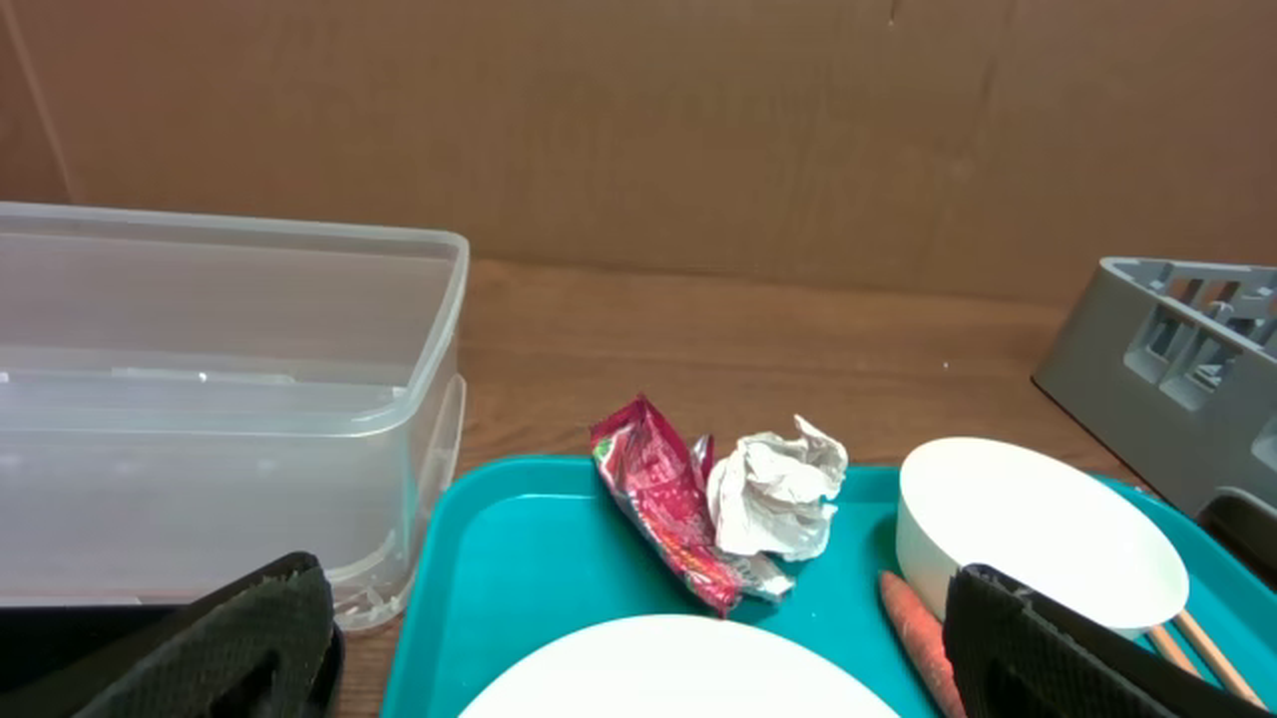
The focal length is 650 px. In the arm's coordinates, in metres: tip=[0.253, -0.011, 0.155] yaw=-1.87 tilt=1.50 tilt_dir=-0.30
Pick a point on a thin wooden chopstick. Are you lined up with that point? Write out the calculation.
Thin wooden chopstick: pixel (1212, 655)
Going straight down, the gripper lands: below the picture
Offset right in the picture ≈ 0.276 m
Offset up in the picture ≈ 0.120 m
Picture right, in the arm's axes = (cos(yaw), sin(yaw)) = (cos(-1.87), sin(-1.87)) = (-0.295, -0.956)
Picture up, in the arm's axes = (-sin(yaw), cos(yaw)) = (0.956, -0.295)
Move = offset right × picture right + offset up × picture up = 0.276 × (-0.295, -0.956) + 0.120 × (0.956, -0.295) = (0.033, -0.299) m
Goal = tip + move = (0.253, -0.011) + (0.033, -0.299) = (0.286, -0.310) m
Length of the move = √(0.033² + (-0.299)²) = 0.301 m
Lined up (within 0.02 m)? 0.301 ≥ 0.02, so no
